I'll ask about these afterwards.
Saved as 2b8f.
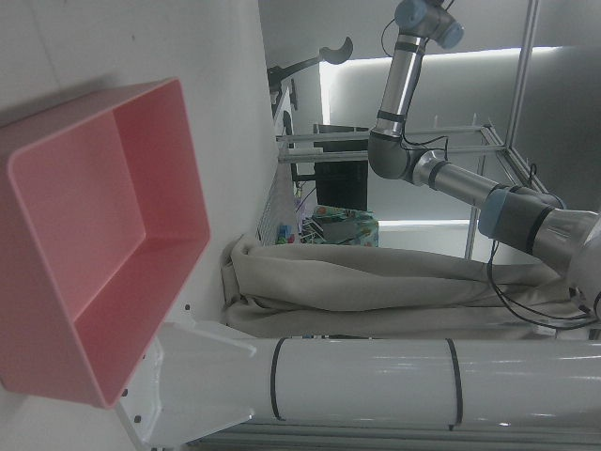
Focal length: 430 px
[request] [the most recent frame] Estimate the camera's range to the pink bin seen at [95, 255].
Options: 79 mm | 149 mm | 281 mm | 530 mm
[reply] 530 mm
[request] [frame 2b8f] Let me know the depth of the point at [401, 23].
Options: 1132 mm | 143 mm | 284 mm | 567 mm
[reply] 1132 mm
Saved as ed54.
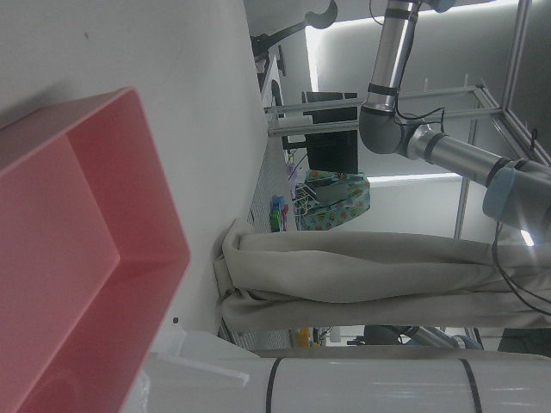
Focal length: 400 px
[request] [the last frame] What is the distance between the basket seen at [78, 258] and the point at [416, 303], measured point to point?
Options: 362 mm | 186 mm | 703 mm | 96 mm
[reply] 703 mm
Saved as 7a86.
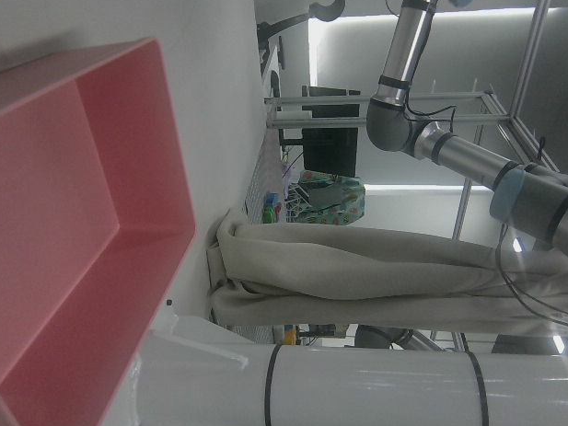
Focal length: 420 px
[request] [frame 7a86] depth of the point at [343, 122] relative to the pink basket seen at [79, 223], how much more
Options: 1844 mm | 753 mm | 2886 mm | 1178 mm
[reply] 1178 mm
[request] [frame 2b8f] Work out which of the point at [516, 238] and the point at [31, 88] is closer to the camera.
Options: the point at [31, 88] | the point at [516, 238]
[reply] the point at [31, 88]
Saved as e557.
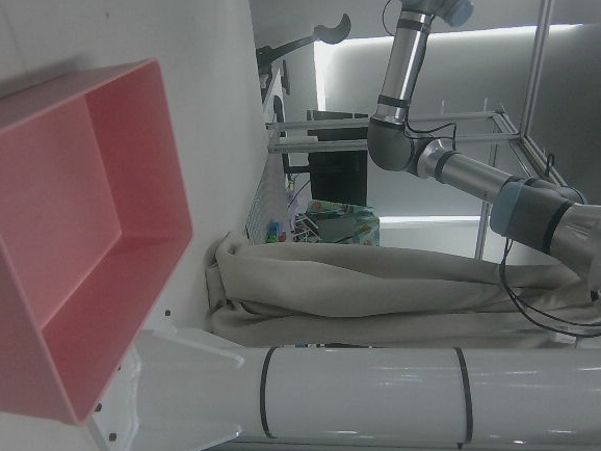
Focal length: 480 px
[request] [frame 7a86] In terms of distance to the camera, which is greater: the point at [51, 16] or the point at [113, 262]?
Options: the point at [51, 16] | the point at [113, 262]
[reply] the point at [113, 262]
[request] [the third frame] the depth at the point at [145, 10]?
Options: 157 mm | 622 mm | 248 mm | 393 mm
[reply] 622 mm
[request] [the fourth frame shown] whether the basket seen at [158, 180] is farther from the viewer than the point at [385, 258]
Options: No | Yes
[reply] No
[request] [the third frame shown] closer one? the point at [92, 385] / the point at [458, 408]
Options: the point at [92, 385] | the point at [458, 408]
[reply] the point at [92, 385]
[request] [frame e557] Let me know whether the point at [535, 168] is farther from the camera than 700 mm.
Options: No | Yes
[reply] Yes
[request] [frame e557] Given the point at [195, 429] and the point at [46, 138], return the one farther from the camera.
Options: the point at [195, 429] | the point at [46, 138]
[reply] the point at [195, 429]
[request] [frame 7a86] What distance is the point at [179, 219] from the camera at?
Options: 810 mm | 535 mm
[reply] 535 mm
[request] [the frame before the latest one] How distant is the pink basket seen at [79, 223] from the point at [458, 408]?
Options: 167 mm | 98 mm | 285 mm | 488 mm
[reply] 488 mm
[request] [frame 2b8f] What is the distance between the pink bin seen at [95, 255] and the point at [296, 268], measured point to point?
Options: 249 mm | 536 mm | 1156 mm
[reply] 536 mm
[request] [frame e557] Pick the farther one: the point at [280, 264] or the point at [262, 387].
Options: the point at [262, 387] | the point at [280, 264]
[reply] the point at [280, 264]
